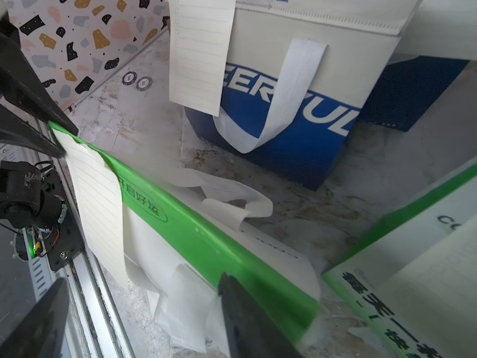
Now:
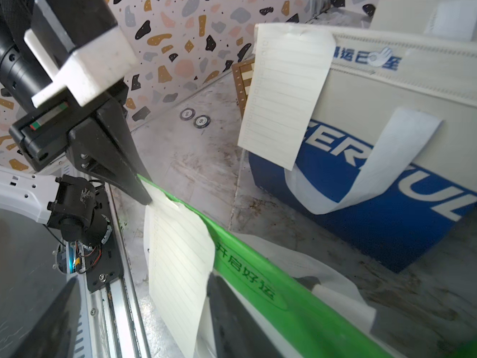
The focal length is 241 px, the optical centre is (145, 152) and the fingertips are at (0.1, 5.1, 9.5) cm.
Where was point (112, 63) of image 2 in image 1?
out of view
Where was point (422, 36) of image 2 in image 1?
out of view
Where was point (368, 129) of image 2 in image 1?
[273, 64]
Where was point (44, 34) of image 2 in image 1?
out of view
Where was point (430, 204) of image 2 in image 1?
[327, 125]
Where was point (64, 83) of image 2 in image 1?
out of view
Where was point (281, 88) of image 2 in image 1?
[196, 35]
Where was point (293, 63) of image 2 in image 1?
[203, 6]
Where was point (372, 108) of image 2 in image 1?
[273, 43]
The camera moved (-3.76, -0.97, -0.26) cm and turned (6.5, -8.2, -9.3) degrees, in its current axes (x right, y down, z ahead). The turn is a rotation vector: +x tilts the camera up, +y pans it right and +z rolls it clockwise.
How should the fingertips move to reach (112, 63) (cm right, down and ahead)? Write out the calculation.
In image 1: out of view, so can't triangulate
Estimated depth ~ 10.9 cm
Right of the camera ~ -1.5 cm
Down from the camera ~ -3.7 cm
Offset = (right, down, depth) - fingertips = (-1.5, -3.7, 10.9) - (0.1, 5.1, 9.5) = (-1.6, -8.8, 1.4) cm
Between the fingers? no
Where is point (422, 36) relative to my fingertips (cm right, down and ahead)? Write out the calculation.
In image 1: out of view, so can't triangulate
Estimated depth ~ 16.6 cm
Right of the camera ~ 19.1 cm
Down from the camera ~ -7.4 cm
Offset = (right, down, depth) - fingertips = (19.1, -7.4, 16.6) - (0.1, 5.1, 9.5) = (19.0, -12.5, 7.1) cm
Between the fingers? no
